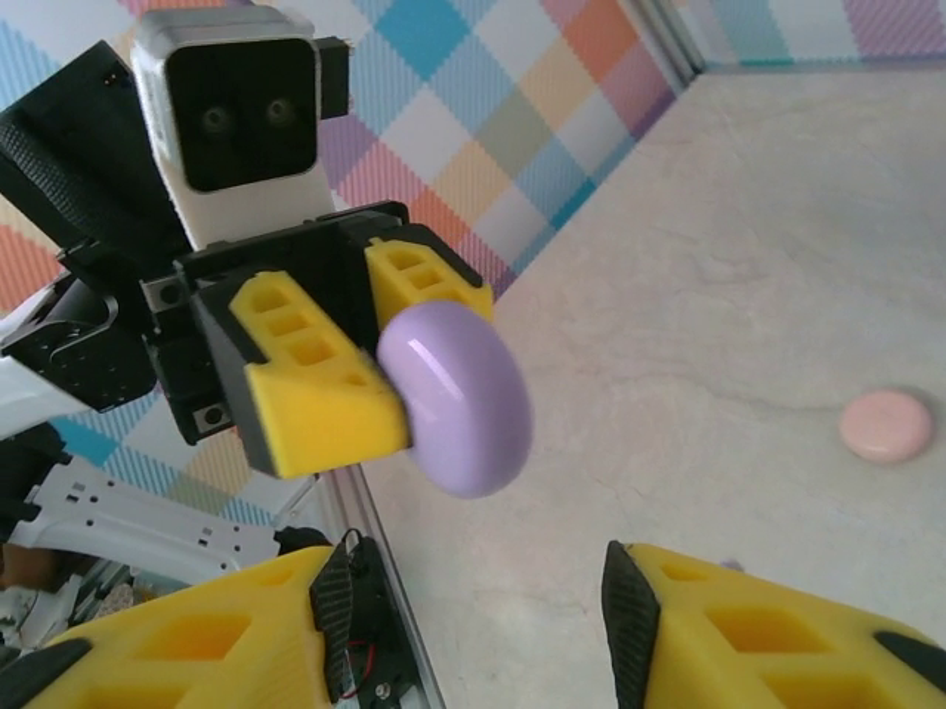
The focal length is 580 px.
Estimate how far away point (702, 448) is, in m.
0.47
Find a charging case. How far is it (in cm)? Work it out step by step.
Location: (460, 396)
Opposite edges: (427, 302), (495, 492)
Size in the image = √((495 − 427)² + (492 − 302)²) = 202 px
Actual size ≈ 4.7 cm
Depth = focal length × actual size ÷ size in the image = 580 × 4.7 ÷ 202 = 13.5 cm
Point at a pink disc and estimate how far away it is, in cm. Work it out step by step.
Location: (887, 426)
Opposite edges: (886, 389), (886, 463)
Size in the image = 463 − 389 = 74 px
Actual size ≈ 4.9 cm
Depth = focal length × actual size ÷ size in the image = 580 × 4.9 ÷ 74 = 38.4 cm
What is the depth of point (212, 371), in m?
0.19
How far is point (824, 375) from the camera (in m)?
0.43
